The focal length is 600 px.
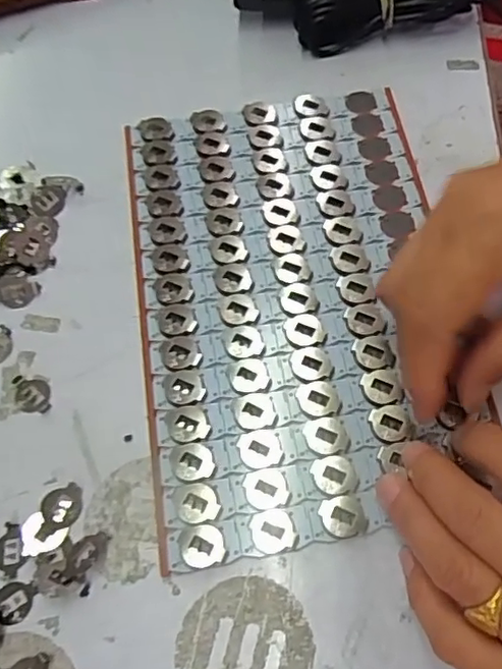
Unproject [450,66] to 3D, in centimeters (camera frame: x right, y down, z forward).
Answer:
(12.5, -16.5, 36.7)

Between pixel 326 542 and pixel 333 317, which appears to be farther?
pixel 333 317

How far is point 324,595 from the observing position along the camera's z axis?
23.9 centimetres

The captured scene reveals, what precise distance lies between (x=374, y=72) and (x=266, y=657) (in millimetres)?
327

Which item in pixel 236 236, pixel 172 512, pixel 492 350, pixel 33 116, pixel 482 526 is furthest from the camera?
pixel 33 116

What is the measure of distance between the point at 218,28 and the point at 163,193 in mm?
142

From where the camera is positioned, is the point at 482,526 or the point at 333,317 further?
the point at 333,317

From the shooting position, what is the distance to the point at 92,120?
38.3 centimetres

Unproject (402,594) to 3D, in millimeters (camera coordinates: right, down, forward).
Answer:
(63, 108, 235)

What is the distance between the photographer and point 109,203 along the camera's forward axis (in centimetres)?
35.0

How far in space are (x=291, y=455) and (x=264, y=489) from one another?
0.020m

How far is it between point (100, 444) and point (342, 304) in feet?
0.432

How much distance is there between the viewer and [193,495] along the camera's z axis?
0.260m

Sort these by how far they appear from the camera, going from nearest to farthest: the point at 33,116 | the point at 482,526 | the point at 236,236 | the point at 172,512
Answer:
the point at 482,526 → the point at 172,512 → the point at 236,236 → the point at 33,116

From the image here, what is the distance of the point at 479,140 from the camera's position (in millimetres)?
339

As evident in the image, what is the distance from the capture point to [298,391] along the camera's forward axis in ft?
0.904

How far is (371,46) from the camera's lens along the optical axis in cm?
38.2

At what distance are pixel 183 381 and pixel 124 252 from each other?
8.8 centimetres

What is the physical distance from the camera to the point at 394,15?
365mm

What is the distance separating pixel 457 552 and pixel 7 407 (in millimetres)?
214

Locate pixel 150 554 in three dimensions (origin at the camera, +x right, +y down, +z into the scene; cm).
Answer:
(-4.1, 9.4, 25.7)

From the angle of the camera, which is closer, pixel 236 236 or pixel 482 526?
pixel 482 526

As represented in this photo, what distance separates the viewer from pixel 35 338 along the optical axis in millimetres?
314
